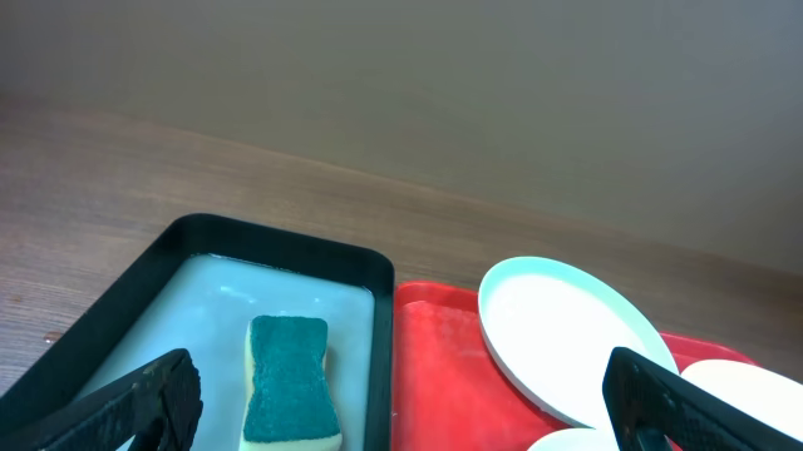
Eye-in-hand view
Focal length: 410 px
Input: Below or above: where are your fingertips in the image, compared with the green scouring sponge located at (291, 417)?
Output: above
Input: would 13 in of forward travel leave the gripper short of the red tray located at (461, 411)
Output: no
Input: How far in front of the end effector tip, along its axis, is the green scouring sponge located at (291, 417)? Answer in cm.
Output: 8.7 cm
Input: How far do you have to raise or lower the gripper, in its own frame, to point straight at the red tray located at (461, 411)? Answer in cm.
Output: down: 18.0 cm
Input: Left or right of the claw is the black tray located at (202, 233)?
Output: left
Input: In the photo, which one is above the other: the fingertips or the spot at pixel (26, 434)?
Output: the fingertips
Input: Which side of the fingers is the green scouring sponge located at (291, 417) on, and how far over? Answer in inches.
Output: left: 2.4 in
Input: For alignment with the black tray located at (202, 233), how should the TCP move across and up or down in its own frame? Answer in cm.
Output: left: 17.4 cm, then down: 8.9 cm
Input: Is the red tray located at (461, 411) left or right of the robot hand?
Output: right
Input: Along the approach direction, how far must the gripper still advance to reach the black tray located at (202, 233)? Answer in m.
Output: 0.244 m
